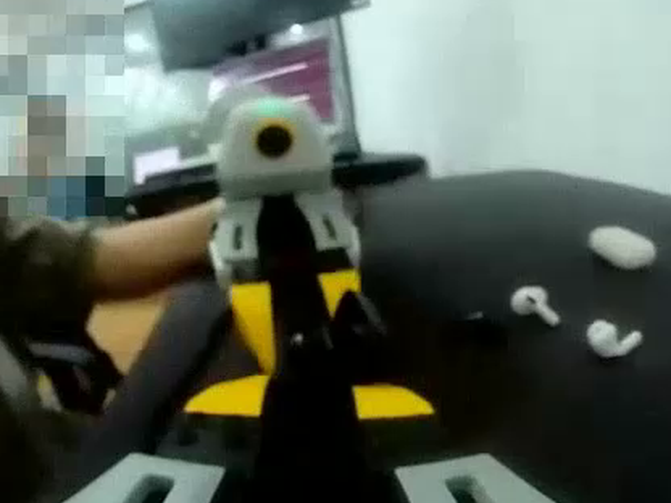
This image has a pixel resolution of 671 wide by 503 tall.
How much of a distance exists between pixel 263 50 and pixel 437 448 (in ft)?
2.918

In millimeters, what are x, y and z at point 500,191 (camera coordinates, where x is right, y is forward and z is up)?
(278, 518, 96)

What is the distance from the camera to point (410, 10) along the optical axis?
105.6 centimetres

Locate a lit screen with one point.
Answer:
[278,84]

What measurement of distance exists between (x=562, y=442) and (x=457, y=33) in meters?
1.092

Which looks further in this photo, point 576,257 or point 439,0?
point 439,0

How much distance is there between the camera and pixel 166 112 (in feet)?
7.206

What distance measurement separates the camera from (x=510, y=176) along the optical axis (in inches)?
25.75

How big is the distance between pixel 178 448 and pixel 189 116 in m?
2.627

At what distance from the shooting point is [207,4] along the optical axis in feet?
2.224

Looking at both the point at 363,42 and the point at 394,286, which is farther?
the point at 363,42

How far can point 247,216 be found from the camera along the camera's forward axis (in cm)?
21.3

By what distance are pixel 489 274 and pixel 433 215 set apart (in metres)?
0.193

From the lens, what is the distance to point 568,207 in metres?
0.370

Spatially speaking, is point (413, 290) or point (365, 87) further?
point (365, 87)

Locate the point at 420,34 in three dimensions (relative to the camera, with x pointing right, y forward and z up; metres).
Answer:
(0.335, 1.067, 0.803)

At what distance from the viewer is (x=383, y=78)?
1574mm

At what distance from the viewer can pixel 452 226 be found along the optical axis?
1.175ft
